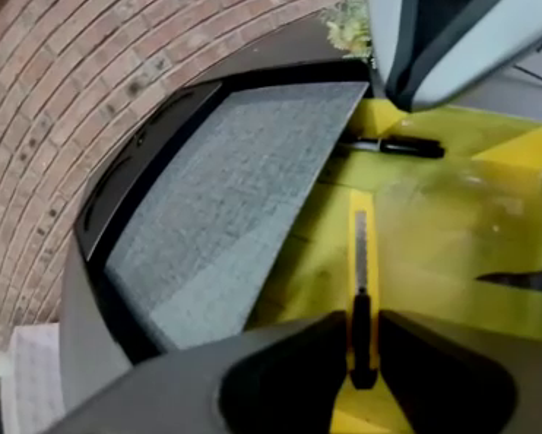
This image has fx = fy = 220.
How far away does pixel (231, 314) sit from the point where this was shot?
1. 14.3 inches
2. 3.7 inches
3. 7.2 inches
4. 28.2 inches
2
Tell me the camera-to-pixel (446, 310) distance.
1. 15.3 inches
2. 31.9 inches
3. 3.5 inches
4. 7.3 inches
3
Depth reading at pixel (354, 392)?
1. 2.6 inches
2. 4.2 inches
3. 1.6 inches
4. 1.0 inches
2
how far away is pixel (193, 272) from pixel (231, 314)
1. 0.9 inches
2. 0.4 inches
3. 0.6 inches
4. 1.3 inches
4
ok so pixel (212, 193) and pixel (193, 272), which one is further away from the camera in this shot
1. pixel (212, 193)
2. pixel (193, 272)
1
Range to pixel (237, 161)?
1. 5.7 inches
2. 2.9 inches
1
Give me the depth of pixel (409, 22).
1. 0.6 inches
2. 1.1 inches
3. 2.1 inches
3
